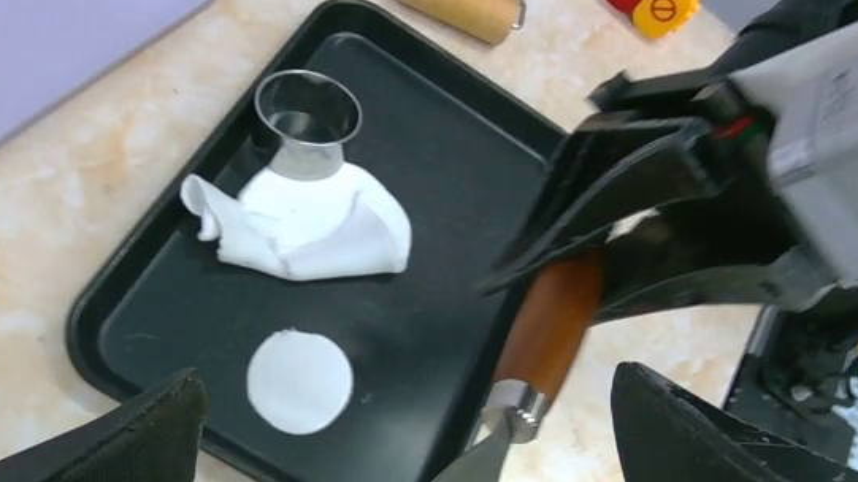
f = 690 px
Sideways direction for the black tray at pixel (175, 311) to reach alignment with the gripper, in image terms: right.
Increasing the gripper's distance from the wooden handle at pixel (557, 311) requires a lateral move to the left.
Horizontally in the image, the wooden handle at pixel (557, 311) is, relative to the dough at pixel (300, 374), to the right.
Camera depth of the dough at pixel (300, 374) relative to the wooden handle at pixel (557, 311): farther.
toward the black tray at pixel (175, 311), the camera-relative depth direction for the wooden handle at pixel (557, 311): farther
